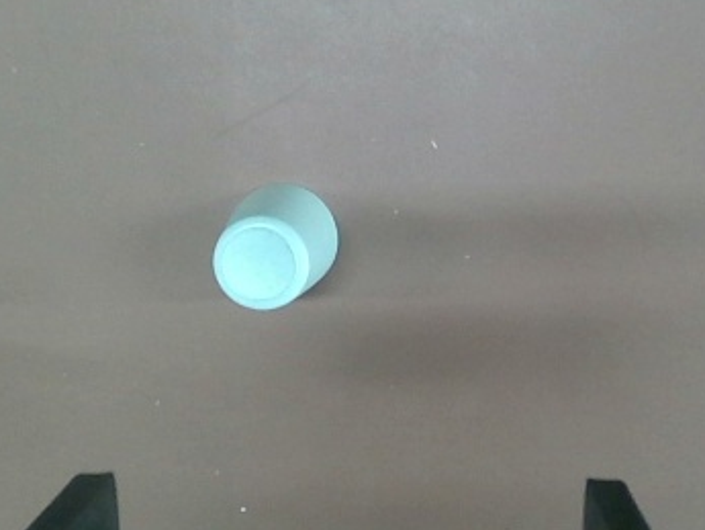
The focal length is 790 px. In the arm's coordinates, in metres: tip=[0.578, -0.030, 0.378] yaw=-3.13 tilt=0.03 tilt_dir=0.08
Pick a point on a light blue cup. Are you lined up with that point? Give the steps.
Light blue cup: at (276, 248)
Going straight down, the gripper lands at: (405, 231)
Offset right in the picture: about -0.071 m
Offset up in the picture: about 0.004 m
Picture right, in the arm's axes = (cos(yaw), sin(yaw)) = (cos(-3.13), sin(-3.13)) = (-1.000, -0.012)
Picture up, in the arm's axes = (-sin(yaw), cos(yaw)) = (0.012, -1.000)
Move = offset right * picture right + offset up * picture up = -0.071 * (-1.000, -0.012) + 0.004 * (0.012, -1.000) = (0.071, -0.003) m
New position = tip + move = (0.578, -0.030) + (0.071, -0.003) = (0.649, -0.033) m
Length of the move = sqrt(0.071^2 + (-0.003)^2) = 0.071 m
Lined up (within 0.02 m)? 0.071 >= 0.02, so no
